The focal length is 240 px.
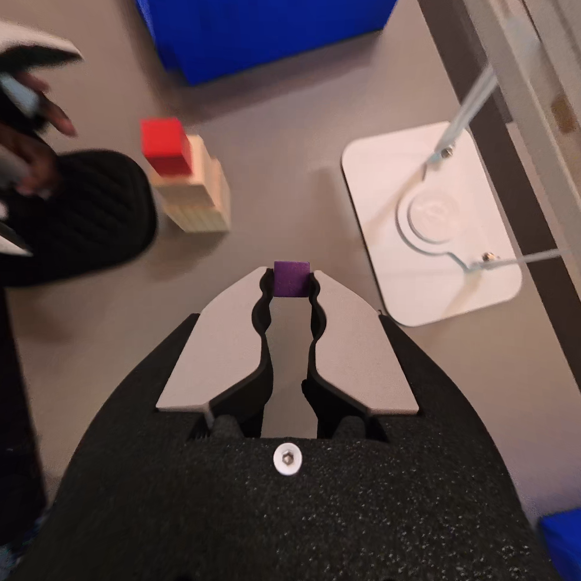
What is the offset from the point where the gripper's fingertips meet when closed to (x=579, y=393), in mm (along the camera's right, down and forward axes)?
(328, 126, 133)

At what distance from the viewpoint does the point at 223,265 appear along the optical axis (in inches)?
10.63

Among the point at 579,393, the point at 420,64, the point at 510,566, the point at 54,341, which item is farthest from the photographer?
the point at 420,64

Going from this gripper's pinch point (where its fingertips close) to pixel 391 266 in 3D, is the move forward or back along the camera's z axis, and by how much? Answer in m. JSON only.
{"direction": "forward", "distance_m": 0.134}

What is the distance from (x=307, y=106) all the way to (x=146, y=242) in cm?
24.9

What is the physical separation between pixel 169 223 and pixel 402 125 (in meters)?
0.305

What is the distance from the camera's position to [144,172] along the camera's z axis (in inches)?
10.85

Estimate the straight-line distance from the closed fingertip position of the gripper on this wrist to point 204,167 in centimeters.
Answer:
12.4

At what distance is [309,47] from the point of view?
301 mm

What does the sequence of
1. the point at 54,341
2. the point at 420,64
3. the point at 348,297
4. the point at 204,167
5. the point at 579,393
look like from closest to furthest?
the point at 348,297, the point at 204,167, the point at 54,341, the point at 579,393, the point at 420,64

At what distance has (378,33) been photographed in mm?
315

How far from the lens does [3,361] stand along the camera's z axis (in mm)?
244

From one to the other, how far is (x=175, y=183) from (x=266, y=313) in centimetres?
14.6

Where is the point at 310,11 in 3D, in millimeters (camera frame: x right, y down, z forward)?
(21, -297, 260)

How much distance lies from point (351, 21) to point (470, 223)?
10.91 inches

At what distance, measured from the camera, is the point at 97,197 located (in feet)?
0.827

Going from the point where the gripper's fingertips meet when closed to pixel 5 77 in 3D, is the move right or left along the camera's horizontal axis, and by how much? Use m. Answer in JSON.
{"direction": "left", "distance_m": 0.199}

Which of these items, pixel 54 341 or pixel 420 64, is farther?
pixel 420 64

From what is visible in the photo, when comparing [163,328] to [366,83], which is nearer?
[163,328]

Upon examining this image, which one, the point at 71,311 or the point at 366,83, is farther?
the point at 366,83

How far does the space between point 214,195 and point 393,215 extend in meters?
0.200

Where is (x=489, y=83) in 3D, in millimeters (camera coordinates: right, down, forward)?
(159, -165, 195)

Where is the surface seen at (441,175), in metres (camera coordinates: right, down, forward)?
(0.180, -0.137, 0.289)

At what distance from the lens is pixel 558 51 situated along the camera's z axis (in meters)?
0.122

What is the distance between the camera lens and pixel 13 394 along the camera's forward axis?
24.3 cm

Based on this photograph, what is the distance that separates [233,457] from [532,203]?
1.386 ft

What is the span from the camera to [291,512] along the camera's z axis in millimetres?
43
